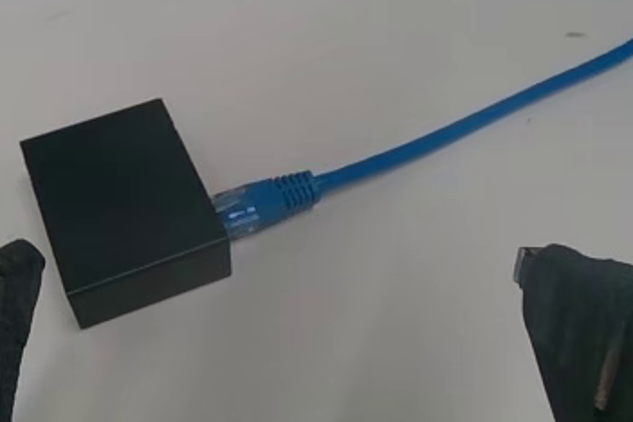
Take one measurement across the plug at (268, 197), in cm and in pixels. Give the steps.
True size ≈ 1.2 cm
Edges: (261, 180), (278, 222)
Apparent size = sqrt((278 - 261)^2 + (222 - 180)^2) = 45 px
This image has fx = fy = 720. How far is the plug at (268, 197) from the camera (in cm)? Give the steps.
Distance = focal length * true size / apparent size = 720 * 1.2 / 45 = 19.2 cm
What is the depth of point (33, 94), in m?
0.237
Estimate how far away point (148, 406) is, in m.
0.175
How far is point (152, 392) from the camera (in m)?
0.177
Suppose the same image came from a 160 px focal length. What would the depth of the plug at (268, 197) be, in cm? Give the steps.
Distance = focal length * true size / apparent size = 160 * 1.2 / 45 = 4.3 cm
